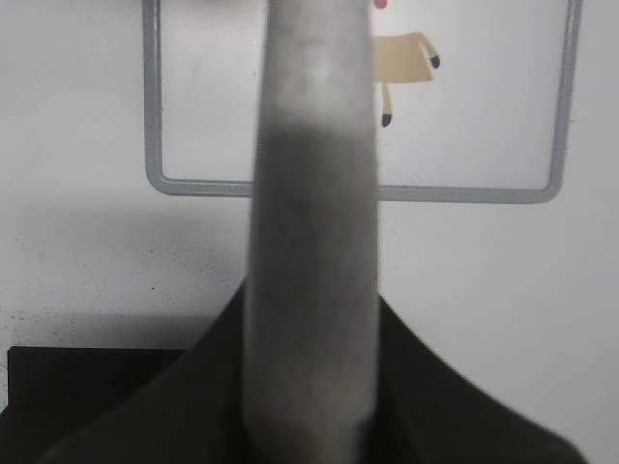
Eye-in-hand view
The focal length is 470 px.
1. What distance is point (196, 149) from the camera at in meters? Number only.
0.241
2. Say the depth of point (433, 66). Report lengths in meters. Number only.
0.246
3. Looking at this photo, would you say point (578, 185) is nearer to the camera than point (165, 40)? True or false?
False.
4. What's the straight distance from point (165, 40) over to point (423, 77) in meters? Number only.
0.130
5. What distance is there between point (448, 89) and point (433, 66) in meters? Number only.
0.014
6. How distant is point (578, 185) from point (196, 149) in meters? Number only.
0.211
